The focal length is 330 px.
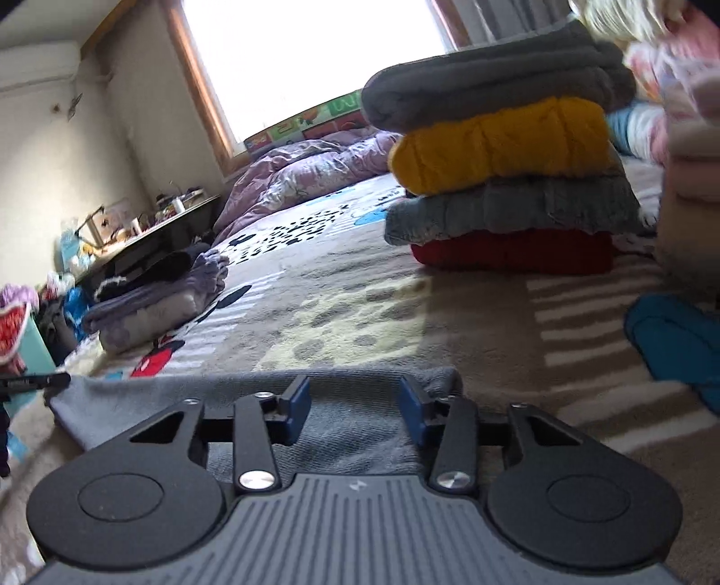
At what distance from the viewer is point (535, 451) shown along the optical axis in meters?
0.061

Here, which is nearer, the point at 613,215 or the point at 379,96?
the point at 613,215

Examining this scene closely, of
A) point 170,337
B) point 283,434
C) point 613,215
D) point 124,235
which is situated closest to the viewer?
point 283,434

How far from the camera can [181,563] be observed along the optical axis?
3.3 cm

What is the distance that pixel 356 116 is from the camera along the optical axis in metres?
1.468

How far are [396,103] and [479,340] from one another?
203 millimetres

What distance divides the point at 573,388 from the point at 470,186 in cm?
17.3

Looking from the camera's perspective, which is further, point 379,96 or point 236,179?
point 236,179

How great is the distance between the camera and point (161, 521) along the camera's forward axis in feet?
0.130

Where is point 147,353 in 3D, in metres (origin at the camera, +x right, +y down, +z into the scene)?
(-0.297, 0.072, 0.409)

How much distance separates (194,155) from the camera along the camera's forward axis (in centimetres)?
176.7

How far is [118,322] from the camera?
0.446 meters

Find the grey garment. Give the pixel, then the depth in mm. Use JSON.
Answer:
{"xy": [341, 432], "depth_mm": 146}

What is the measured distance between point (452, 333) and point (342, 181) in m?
1.166

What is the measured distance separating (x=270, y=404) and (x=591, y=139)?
23.7 cm

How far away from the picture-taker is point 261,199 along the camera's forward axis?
4.602 ft

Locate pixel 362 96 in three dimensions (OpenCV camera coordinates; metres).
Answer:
(0.006, -0.182, 0.255)

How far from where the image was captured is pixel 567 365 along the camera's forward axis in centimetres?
15.1
